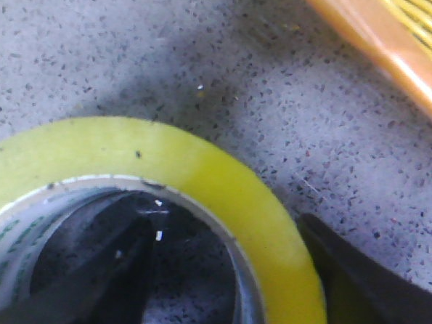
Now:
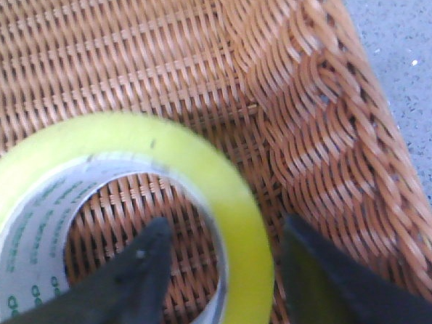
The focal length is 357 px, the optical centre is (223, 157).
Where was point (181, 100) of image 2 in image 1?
out of view
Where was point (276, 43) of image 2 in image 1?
out of view
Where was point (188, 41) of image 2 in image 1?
out of view
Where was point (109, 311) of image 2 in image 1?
on the gripper
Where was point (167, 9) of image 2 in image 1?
out of view
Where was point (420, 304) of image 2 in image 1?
on the gripper
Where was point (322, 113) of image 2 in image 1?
out of view
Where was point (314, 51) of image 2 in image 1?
out of view
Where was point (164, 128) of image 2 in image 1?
moved
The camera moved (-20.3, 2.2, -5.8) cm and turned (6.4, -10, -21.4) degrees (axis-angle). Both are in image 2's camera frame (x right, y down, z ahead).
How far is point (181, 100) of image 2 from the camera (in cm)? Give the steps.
Same point in image 1: out of view, so can't triangulate
Depth ≈ 19.4 cm
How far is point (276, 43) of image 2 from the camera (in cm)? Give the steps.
Same point in image 1: out of view, so can't triangulate
Depth ≈ 16.7 cm
